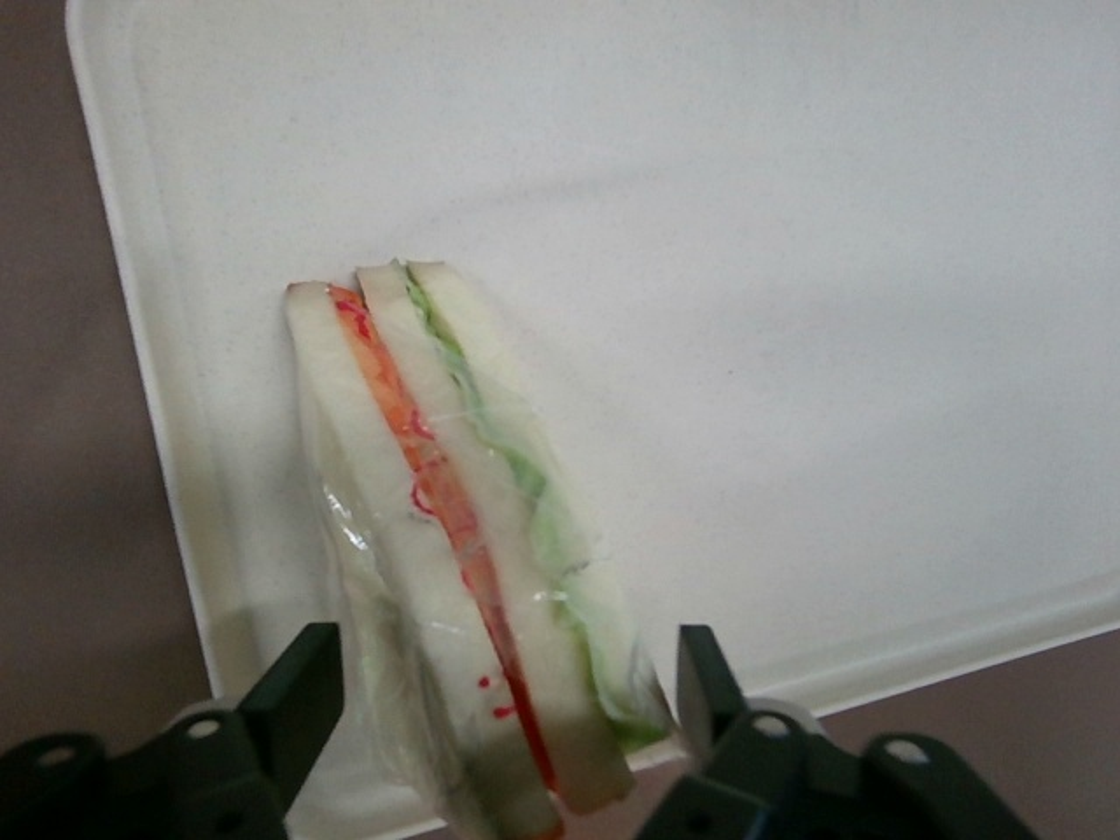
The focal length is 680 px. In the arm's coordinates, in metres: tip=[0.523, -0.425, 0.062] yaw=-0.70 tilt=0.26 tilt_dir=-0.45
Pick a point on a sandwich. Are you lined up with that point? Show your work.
Sandwich: at (464, 560)
Spot straight below the gripper: (514, 646)
Error right in the picture ≈ -0.013 m
Error up in the picture ≈ 0.027 m
Picture right, in the arm's axes = (cos(yaw), sin(yaw)) = (cos(-0.70), sin(-0.70)) = (0.765, -0.644)
Picture up, in the arm's axes = (-sin(yaw), cos(yaw)) = (0.644, 0.765)
Move = error right · picture right + error up · picture up = -0.013 · (0.765, -0.644) + 0.027 · (0.644, 0.765) = (0.007, 0.029) m
Target = tip + move = (0.523, -0.425) + (0.007, 0.029) = (0.530, -0.396) m
Distance to move = √(0.007² + 0.029²) = 0.030 m
Lined up (within 0.02 m)? 0.030 ≥ 0.02, so no
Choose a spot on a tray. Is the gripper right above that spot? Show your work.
Tray: at (788, 261)
Spot straight below the gripper: (514, 646)
Error right in the picture ≈ 0.107 m
Error up in the picture ≈ 0.101 m
Picture right, in the arm's axes = (cos(yaw), sin(yaw)) = (cos(-0.70), sin(-0.70)) = (0.765, -0.644)
Picture up, in the arm's axes = (-sin(yaw), cos(yaw)) = (0.644, 0.765)
Move = error right · picture right + error up · picture up = 0.107 · (0.765, -0.644) + 0.101 · (0.644, 0.765) = (0.147, 0.008) m
Target = tip + move = (0.523, -0.425) + (0.147, 0.008) = (0.670, -0.417) m
Distance to move = √(0.147² + 0.008²) = 0.147 m
Lined up (within 0.02 m)? 0.147 ≥ 0.02, so no
